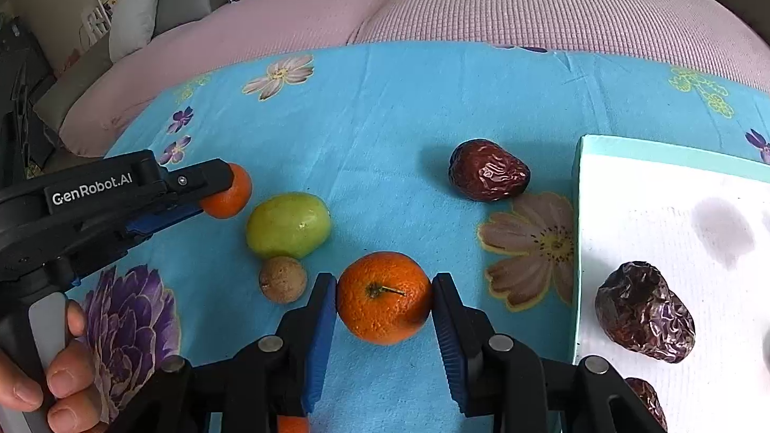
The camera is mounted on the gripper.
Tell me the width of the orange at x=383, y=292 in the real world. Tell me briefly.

I'd estimate 3.4cm.

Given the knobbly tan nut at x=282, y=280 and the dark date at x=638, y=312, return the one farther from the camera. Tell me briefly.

I think the knobbly tan nut.

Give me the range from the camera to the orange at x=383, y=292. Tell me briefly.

Depth: 10.9cm.

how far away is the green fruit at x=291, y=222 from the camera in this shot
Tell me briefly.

It's about 17.1cm away.

